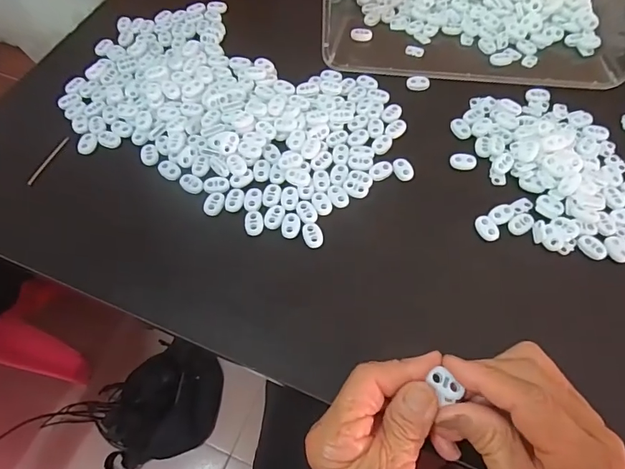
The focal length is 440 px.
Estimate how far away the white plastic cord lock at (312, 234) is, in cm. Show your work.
Endpoints: (313, 223), (313, 248)
Real size ≈ 2.1 cm
Apparent size = 248 - 223 = 25 px
Depth = focal length * real size / apparent size = 440 * 2.1 / 25 = 37.0 cm
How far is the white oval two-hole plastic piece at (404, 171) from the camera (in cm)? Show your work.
Endpoints: (403, 158), (403, 181)
Real size ≈ 2.1 cm
Apparent size = 181 - 158 = 23 px
Depth = focal length * real size / apparent size = 440 * 2.1 / 23 = 40.2 cm
